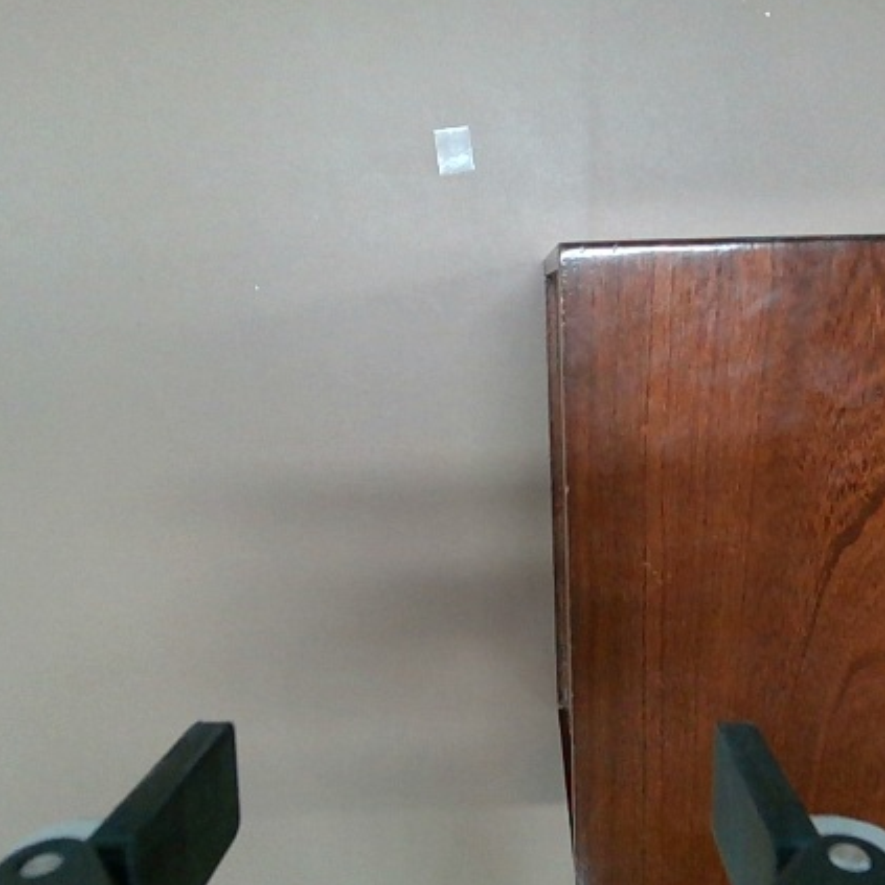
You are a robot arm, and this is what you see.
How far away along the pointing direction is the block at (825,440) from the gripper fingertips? In the pointing direction, the distance still to close between the jaws and the block at (825,440) is 218 millimetres.
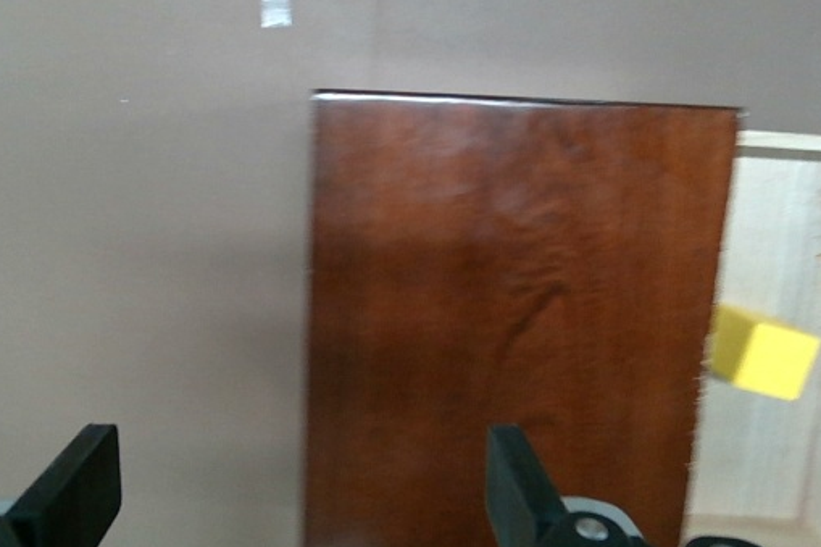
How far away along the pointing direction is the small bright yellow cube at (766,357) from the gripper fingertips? In the pointing direction, the distance still to close between the jaws and the small bright yellow cube at (766,357) is 267 millimetres.
